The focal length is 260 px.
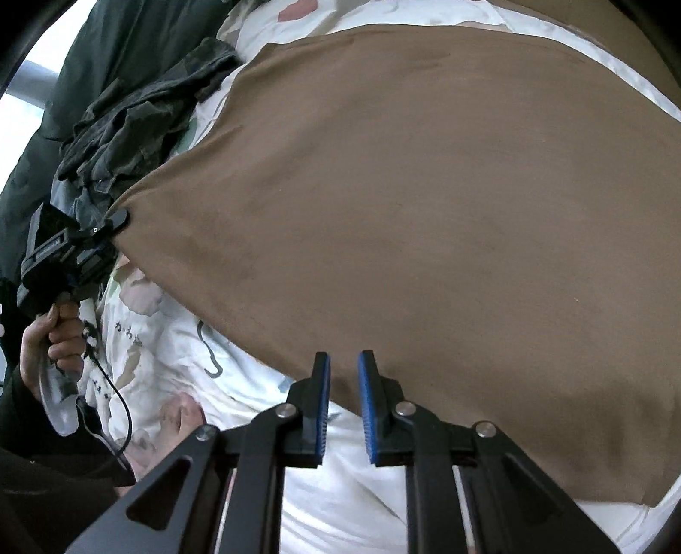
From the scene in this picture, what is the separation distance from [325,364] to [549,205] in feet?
0.489

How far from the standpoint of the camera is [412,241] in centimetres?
14.9

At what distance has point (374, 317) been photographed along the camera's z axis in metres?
0.142

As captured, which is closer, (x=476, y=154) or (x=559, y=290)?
(x=559, y=290)

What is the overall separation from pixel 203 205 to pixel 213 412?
18.5 cm

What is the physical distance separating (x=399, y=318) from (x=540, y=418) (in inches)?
3.92

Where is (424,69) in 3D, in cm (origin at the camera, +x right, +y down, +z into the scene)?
(7.0, -17.8, 16.4)

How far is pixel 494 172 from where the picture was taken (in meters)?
0.132

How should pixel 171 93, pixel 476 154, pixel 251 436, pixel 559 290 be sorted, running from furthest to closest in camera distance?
pixel 171 93 → pixel 476 154 → pixel 559 290 → pixel 251 436

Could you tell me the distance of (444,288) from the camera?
13.4 centimetres

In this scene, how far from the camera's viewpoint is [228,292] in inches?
7.09

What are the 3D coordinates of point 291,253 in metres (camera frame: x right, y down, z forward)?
(-0.033, -0.016, 0.176)

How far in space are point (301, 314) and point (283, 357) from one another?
0.093 ft

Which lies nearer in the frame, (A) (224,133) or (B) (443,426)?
(B) (443,426)

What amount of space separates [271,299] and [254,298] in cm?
1.4

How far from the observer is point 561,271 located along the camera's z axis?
107 millimetres

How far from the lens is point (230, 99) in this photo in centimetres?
23.9

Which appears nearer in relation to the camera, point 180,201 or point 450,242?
point 450,242

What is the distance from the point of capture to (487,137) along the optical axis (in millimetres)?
136

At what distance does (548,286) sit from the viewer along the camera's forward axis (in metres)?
0.110

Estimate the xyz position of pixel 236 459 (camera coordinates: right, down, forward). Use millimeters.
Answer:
(-32, 55, 62)

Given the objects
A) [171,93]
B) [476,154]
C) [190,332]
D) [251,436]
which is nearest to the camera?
[251,436]

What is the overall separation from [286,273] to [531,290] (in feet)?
0.491
